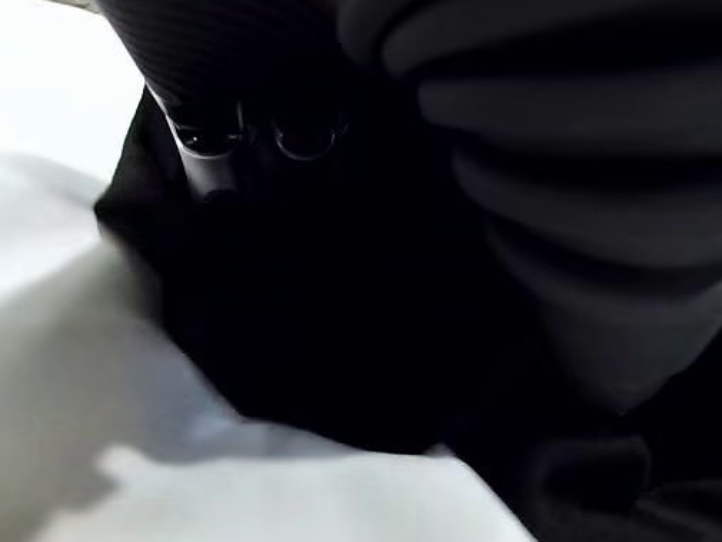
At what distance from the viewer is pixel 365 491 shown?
0.098 m

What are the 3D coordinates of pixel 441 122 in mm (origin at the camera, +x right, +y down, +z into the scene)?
(13, -24, 72)

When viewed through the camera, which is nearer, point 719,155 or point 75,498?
point 719,155

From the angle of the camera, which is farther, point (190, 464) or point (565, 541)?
point (190, 464)

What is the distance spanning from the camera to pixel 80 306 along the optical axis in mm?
116

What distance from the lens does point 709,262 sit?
0.035m

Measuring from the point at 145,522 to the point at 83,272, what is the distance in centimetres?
7.2

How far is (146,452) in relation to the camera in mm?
104

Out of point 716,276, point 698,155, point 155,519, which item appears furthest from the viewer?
point 155,519

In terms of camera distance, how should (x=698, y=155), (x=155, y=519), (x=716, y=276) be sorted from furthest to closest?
(x=155, y=519), (x=698, y=155), (x=716, y=276)

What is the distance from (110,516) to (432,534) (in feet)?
0.225

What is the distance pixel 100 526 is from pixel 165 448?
0.021m

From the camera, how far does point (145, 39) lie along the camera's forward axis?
0.078 metres

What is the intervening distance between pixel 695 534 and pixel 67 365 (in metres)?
0.131

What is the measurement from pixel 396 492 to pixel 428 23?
94 mm

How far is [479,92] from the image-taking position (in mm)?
66

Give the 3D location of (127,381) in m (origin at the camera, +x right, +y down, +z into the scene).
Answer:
(-0.060, 0.029, 0.116)

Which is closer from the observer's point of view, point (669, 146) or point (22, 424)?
point (669, 146)

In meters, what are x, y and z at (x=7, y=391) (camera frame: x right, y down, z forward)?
(-0.073, 0.025, 0.095)

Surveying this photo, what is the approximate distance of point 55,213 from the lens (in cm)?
14.4

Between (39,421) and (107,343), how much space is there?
26mm

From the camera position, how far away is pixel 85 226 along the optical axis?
0.485 feet

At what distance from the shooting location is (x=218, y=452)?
0.352 ft
